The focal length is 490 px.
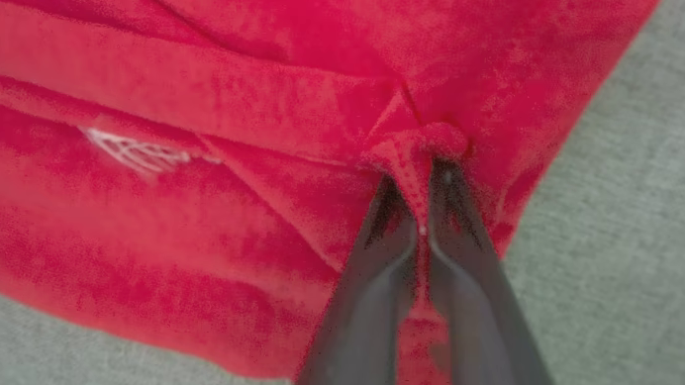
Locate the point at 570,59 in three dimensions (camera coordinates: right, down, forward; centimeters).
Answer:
(4.7, -2.7, 9.3)

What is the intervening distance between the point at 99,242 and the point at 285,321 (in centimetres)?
4.7

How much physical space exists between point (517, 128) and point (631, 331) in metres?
0.057

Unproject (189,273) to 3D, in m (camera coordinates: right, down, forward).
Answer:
(-0.035, 0.019, 0.122)

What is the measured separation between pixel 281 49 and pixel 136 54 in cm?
3.0

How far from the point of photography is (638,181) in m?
0.098

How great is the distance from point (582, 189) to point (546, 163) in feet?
0.035

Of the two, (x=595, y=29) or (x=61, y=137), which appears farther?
(x=61, y=137)

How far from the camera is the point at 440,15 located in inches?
3.65

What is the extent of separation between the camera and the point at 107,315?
0.413 ft

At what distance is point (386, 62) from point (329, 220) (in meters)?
0.036

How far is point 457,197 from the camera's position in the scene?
0.089 meters

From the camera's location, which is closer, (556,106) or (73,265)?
(556,106)

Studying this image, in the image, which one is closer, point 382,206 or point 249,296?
point 382,206

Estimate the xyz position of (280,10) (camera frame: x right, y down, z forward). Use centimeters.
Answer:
(-1.3, -3.8, 10.0)

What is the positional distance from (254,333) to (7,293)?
0.060m

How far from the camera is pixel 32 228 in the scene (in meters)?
0.125

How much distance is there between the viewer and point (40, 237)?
12.5cm

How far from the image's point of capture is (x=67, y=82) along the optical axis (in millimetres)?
109

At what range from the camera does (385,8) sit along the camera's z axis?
0.312ft

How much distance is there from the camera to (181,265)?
12.2 centimetres
